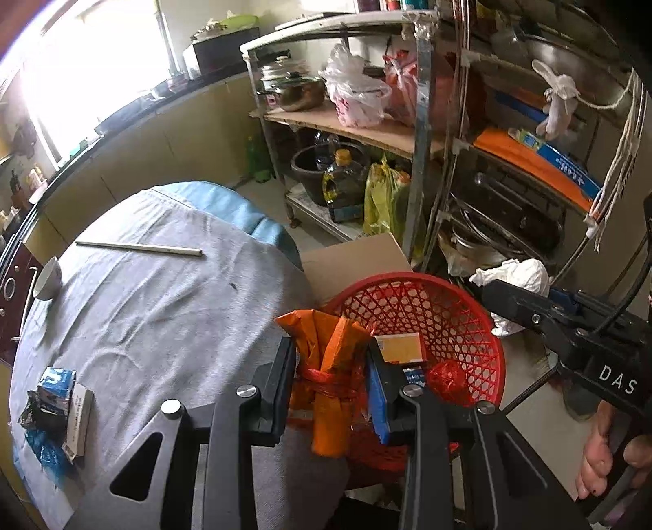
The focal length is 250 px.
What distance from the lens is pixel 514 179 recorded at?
1.972 ft

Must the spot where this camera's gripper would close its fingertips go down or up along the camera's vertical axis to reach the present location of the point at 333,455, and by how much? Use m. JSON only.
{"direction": "down", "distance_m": 0.041}

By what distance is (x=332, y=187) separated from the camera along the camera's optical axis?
78.8 centimetres

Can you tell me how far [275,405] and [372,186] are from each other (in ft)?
2.266

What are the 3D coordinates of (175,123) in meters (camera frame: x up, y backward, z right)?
(0.840, -0.966, -0.807)

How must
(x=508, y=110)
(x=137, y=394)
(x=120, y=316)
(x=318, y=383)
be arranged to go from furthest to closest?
(x=508, y=110), (x=120, y=316), (x=137, y=394), (x=318, y=383)

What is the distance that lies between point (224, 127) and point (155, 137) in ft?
1.344

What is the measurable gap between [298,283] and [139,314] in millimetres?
223

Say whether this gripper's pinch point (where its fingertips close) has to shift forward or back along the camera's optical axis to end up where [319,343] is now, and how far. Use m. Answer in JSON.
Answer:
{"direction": "back", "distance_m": 0.020}

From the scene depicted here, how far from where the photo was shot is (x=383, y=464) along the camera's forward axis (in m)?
0.190

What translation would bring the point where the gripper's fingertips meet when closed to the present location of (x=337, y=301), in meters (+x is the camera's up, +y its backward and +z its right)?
(0.008, -0.175, 0.015)

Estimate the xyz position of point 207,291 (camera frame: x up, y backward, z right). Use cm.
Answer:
(-1.3, -27.2, -13.9)

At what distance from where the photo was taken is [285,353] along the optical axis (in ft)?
0.334

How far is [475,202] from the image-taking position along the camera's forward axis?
0.502 m

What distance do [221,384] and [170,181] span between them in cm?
140.2

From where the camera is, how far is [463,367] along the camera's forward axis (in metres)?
0.308

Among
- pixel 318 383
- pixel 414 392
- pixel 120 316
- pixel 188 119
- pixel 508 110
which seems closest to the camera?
pixel 414 392

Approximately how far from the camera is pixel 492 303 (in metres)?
0.119

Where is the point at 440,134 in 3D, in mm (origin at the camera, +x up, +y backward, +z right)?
(325, -450, 257)

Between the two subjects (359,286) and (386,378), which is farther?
(359,286)

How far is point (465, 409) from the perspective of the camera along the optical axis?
6.9cm

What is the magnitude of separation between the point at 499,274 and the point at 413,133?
20.35 inches

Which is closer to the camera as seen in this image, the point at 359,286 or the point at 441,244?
the point at 359,286

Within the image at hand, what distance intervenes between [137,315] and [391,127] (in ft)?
2.130

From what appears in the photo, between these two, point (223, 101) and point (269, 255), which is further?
point (223, 101)

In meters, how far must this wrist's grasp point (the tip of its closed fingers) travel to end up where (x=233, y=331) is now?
0.139

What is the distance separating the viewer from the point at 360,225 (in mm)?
872
